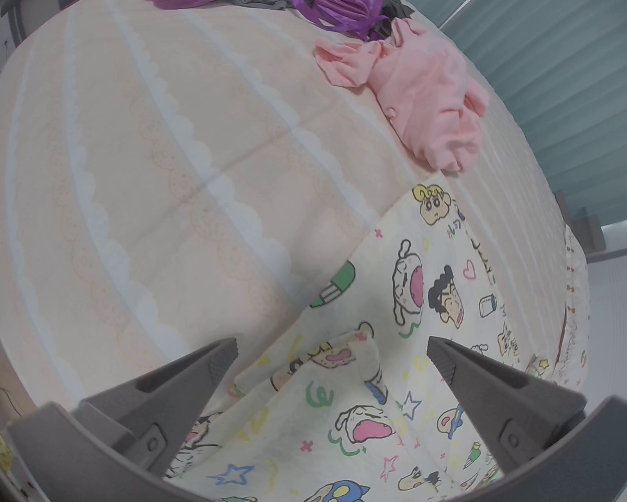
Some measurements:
Prompt: For this photo, is the point at column 376, row 292 or the point at column 468, row 160 closer to the camera?
Response: the point at column 376, row 292

Prompt: hey which is further back, the point at column 336, row 258 or the point at column 150, row 322
Response: the point at column 336, row 258

Prompt: Quick one: depth of the point at column 204, row 246, in m?
Response: 0.110 m

Prompt: Depth reading at the point at column 385, row 303, in m?
Response: 0.135 m

Prompt: Has the point at column 275, row 322 got more than 0.3 m of space between it and the camera? (yes/no)
Response: no

